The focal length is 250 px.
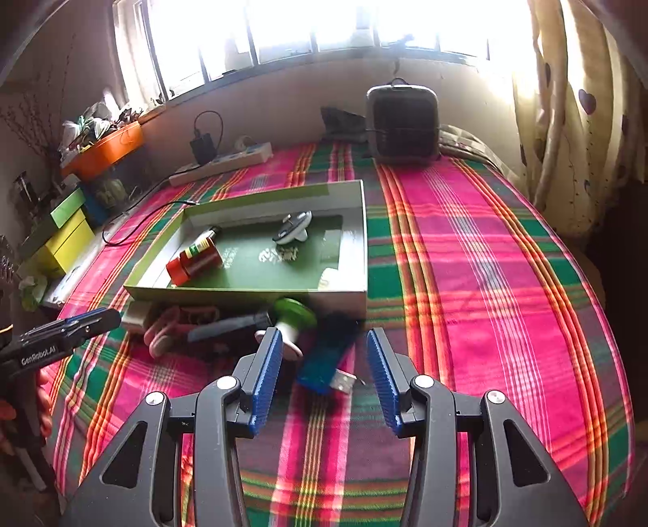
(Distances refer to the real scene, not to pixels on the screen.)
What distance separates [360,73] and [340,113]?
11.1cm

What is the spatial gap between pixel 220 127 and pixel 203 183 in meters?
0.178

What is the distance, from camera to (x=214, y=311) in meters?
0.183

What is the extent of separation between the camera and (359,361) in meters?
0.157

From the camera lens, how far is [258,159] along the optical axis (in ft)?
1.531

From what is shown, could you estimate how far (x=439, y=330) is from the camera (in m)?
0.161

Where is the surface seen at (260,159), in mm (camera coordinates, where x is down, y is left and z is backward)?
(-232, 128, -467)

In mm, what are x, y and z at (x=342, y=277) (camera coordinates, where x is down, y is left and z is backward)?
(4, -14, -177)

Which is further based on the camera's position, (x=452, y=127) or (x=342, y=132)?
(x=342, y=132)

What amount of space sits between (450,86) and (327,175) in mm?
392

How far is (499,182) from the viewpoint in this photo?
30.4 cm

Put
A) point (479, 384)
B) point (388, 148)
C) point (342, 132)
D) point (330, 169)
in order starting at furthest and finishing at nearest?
point (342, 132) → point (330, 169) → point (388, 148) → point (479, 384)

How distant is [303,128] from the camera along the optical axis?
514 millimetres

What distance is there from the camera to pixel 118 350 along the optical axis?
18.6 cm

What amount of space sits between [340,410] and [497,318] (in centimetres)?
13.5

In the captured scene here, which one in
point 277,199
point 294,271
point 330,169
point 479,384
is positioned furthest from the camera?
point 330,169

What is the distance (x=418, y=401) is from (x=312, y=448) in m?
0.086

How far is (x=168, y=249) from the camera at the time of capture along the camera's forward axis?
0.271m

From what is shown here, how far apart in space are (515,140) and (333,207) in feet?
1.812

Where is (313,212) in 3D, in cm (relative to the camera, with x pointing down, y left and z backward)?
(-6.8, 1.1, -28.0)

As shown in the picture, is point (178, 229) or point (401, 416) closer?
point (401, 416)

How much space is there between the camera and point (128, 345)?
19.0 cm

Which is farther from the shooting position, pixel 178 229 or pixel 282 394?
pixel 178 229
